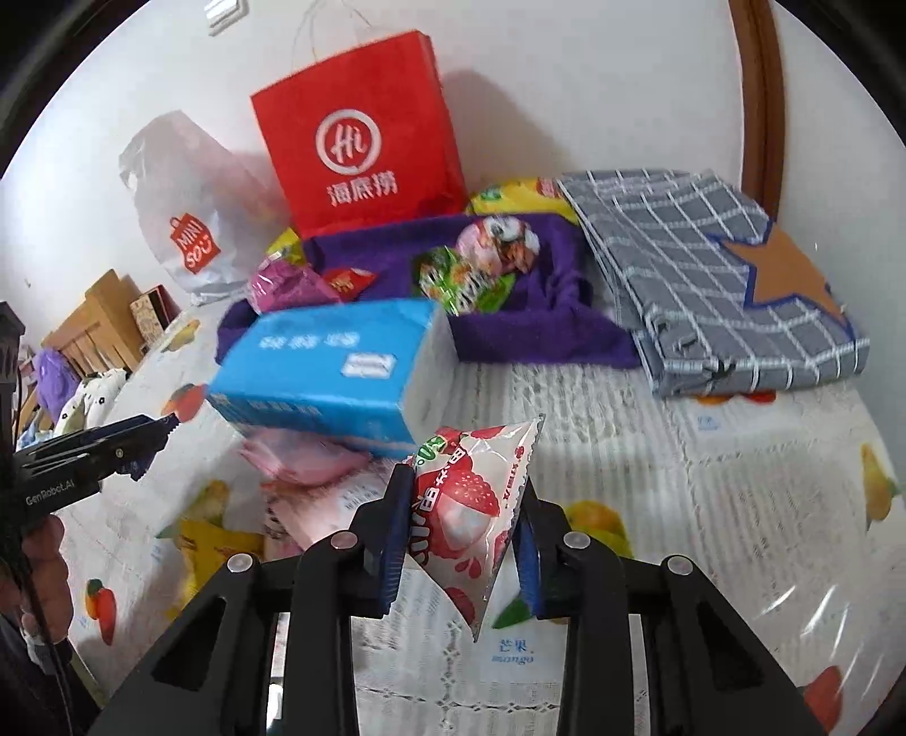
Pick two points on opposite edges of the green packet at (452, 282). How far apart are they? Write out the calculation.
Real size: about 7.7 cm
Opposite edges: (413, 267), (504, 302)
Apparent size = sqrt((504 - 413)^2 + (302 - 267)^2) = 97 px
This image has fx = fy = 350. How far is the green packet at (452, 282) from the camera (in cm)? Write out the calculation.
Distance = focal length * real size / apparent size = 350 * 7.7 / 97 = 27.8 cm
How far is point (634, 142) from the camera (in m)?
0.365
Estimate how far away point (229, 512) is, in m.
0.187
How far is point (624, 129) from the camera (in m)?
0.355
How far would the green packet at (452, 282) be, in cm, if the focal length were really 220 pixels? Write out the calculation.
Distance = focal length * real size / apparent size = 220 * 7.7 / 97 = 17.5 cm
